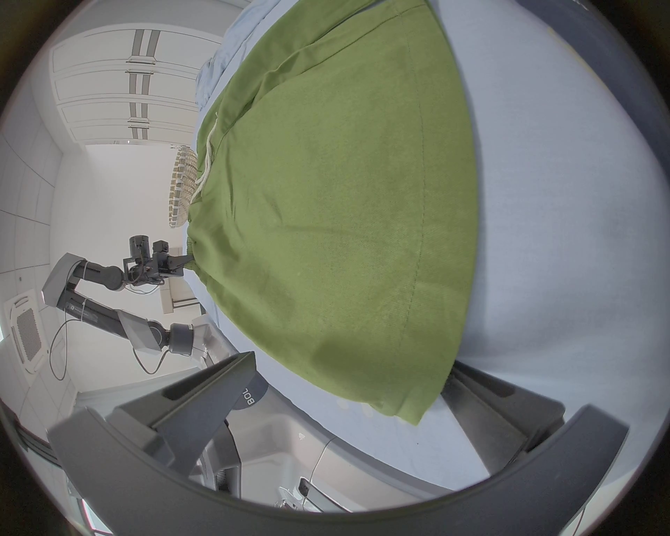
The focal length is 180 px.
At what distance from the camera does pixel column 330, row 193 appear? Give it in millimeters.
96 millimetres.
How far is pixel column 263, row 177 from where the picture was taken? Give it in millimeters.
142 millimetres.
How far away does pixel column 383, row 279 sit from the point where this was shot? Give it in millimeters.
81 millimetres.
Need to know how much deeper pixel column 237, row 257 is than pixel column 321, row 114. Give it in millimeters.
84 millimetres.
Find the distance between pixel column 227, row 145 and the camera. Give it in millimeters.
186 millimetres.
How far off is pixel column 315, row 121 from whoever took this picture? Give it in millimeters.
96 millimetres.
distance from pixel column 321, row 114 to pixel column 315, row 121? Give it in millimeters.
6 millimetres.
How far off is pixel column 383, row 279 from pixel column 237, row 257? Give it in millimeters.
157 millimetres.
